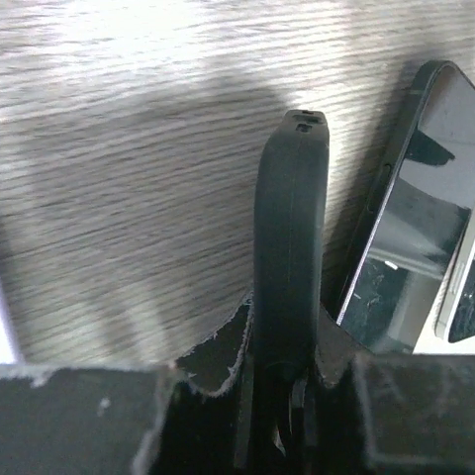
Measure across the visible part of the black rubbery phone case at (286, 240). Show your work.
Actual span ≈ 1.2 cm
Endpoints: (254, 238), (321, 243)
Span in pixels = √((321 - 254)² + (243 - 238)²) = 67 px
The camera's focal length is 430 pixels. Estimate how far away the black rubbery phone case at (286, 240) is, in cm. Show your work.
Distance from the camera = focal length × actual span / span in pixels = 430 × 1.2 / 67 = 7.7 cm
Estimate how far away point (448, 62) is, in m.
0.16
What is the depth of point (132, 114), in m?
0.11
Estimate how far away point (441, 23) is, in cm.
15.9
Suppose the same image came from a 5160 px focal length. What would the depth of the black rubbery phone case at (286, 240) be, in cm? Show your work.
Distance from the camera = focal length × actual span / span in pixels = 5160 × 1.2 / 67 = 92.4 cm
